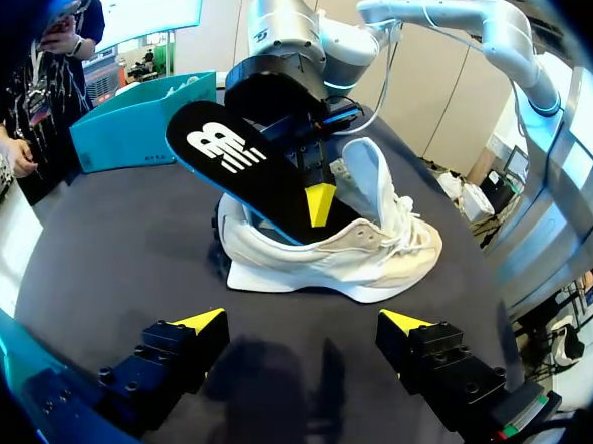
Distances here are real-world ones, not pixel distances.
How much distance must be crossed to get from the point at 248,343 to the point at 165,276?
129mm

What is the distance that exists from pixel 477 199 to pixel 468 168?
96.6cm

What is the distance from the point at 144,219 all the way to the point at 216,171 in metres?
0.239

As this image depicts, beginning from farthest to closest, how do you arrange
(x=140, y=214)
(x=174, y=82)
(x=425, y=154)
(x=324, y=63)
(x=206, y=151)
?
(x=425, y=154) > (x=174, y=82) > (x=140, y=214) > (x=324, y=63) > (x=206, y=151)

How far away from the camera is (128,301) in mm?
183

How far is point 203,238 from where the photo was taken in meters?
0.263

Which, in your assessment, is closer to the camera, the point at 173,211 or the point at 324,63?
the point at 324,63

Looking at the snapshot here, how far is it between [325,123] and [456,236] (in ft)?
1.165

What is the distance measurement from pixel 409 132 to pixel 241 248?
250.2 cm

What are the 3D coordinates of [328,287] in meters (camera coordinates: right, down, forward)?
(0.035, 0.071, 0.221)

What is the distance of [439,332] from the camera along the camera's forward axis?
5.8 centimetres

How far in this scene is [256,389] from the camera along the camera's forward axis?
5.96 inches

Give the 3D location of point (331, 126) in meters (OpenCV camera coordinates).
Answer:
(0.033, -0.092, 0.187)

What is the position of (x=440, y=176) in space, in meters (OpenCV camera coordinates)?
(1.589, -0.522, 1.919)

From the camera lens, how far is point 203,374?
0.221 feet

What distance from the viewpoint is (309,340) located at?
194 mm

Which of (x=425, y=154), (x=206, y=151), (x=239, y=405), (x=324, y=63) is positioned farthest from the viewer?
(x=425, y=154)

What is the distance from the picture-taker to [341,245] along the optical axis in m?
0.173

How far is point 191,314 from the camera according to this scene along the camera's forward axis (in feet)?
0.634

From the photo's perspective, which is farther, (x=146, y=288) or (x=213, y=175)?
(x=146, y=288)

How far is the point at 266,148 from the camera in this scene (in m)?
0.164

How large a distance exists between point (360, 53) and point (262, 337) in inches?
14.37

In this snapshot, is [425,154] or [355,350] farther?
[425,154]
